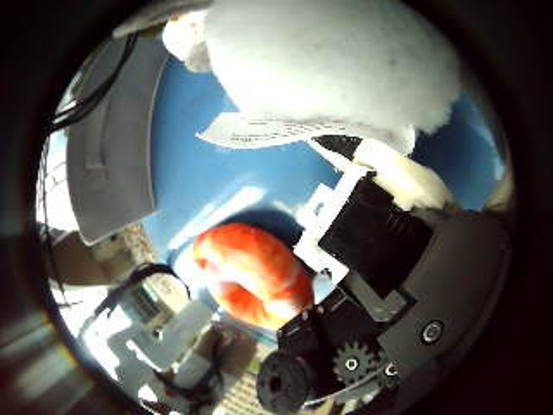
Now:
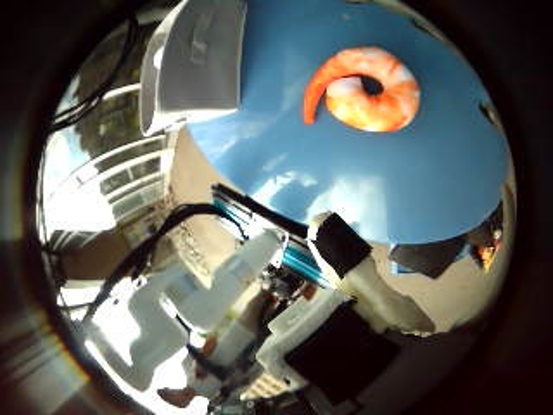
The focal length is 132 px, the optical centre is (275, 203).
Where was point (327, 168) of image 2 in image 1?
hidden
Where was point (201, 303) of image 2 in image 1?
[157, 350]
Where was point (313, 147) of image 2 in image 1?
hidden
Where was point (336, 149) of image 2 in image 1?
hidden
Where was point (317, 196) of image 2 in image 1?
hidden
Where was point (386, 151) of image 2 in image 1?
hidden
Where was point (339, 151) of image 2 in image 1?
hidden
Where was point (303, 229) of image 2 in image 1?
hidden
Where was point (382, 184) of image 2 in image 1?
hidden
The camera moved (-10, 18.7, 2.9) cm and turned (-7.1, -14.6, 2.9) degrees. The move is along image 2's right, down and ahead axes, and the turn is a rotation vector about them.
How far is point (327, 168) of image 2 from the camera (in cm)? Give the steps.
Match in image 1: hidden, so can't triangulate
Depth by eye ≈ 19.1 cm
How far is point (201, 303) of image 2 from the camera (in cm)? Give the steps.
Match in image 1: (157, 350)
Lens distortion: too large to triangulate
Depth by eye ≈ 22.4 cm
